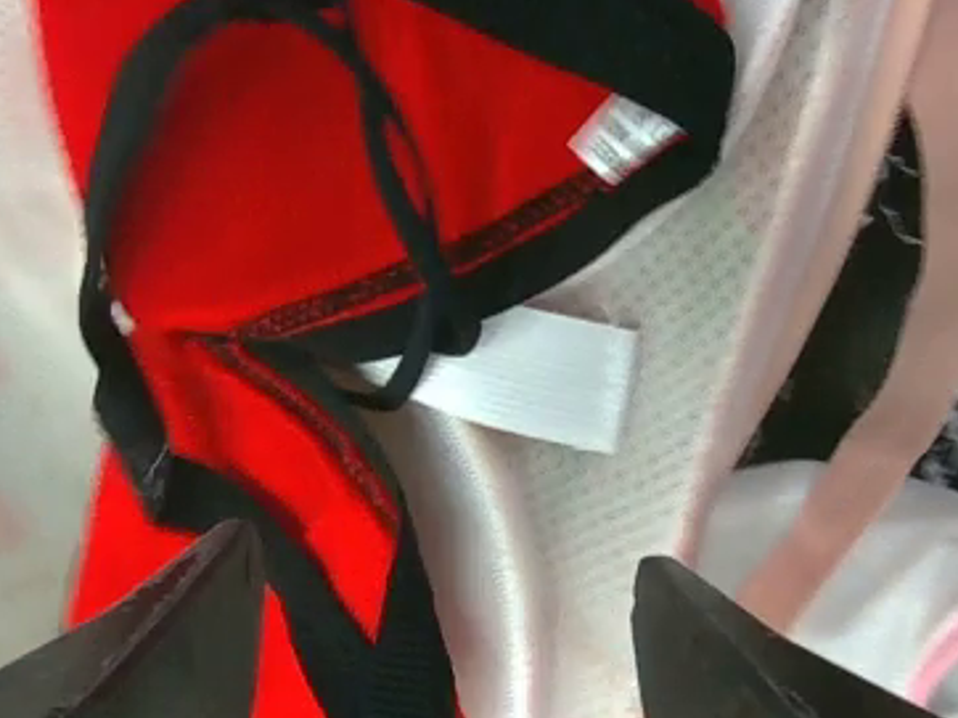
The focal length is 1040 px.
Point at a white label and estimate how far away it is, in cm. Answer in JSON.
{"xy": [625, 133], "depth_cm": 17.3}
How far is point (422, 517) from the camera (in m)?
0.20
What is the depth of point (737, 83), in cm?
16.5
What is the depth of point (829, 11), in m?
0.15
